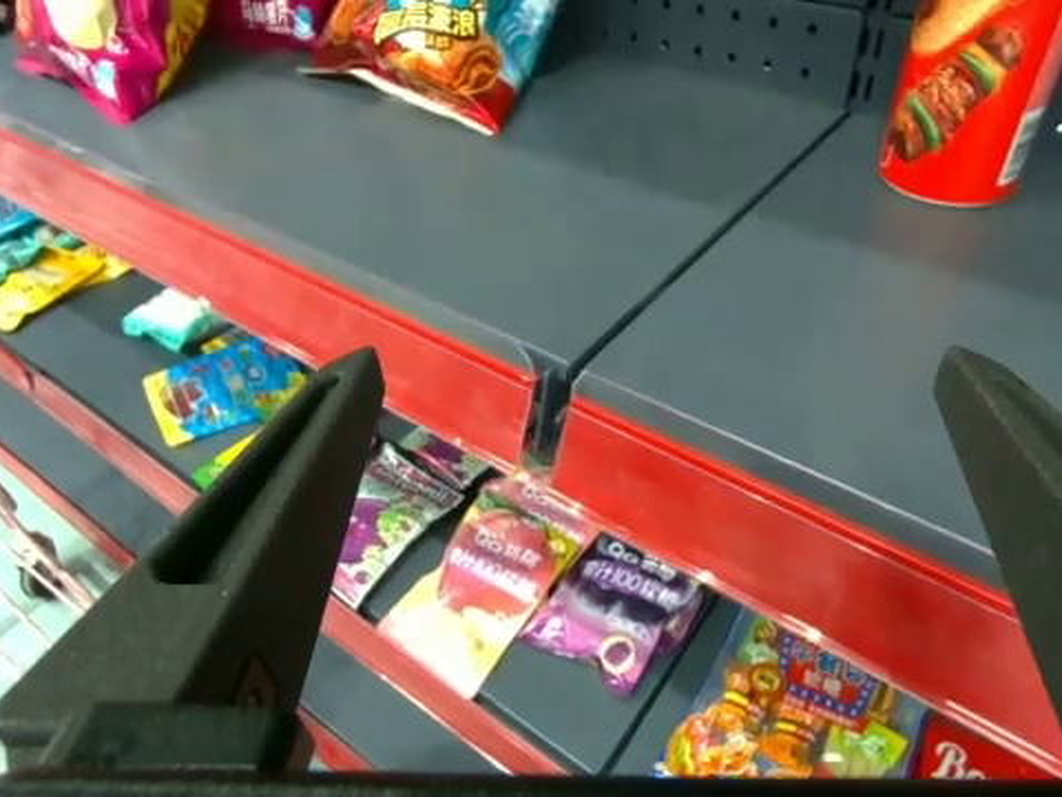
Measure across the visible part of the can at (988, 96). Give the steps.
True size ~ 6.2 cm
Edges: (902, 74), (1043, 111)
Size in pixels = sqrt((1043 - 902)**2 + (111 - 74)**2) = 146 px
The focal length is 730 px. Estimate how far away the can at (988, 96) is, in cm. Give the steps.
Depth = focal length * true size / size in pixels = 730 * 6.2 / 146 = 31.0 cm
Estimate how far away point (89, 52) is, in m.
0.43
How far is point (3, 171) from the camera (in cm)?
44.9
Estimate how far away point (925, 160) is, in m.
0.34
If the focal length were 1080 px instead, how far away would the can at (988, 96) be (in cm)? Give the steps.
Depth = focal length * true size / size in pixels = 1080 * 6.2 / 146 = 45.9 cm
